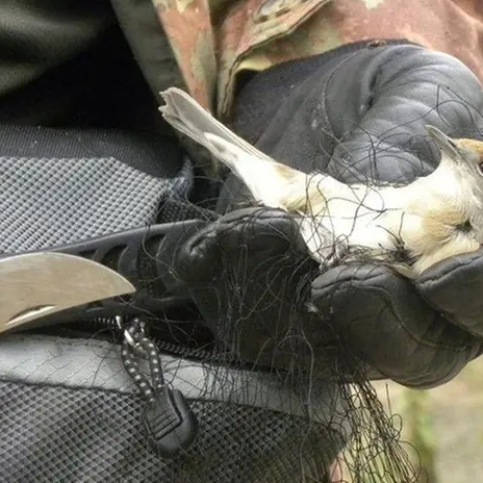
The black glove at column 371, row 146 sits 0.678 meters from the camera.
Lengthwise, the black zipper pull at column 158, row 397 comes in at around 0.050 meters.
